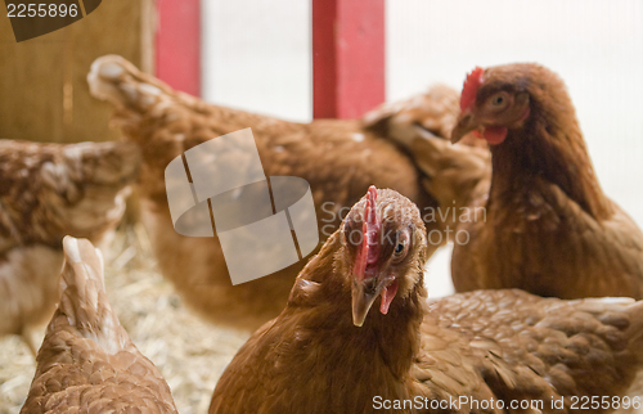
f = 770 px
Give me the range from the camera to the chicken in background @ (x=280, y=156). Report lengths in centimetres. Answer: Around 68 centimetres
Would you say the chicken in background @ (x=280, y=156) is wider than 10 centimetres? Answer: Yep
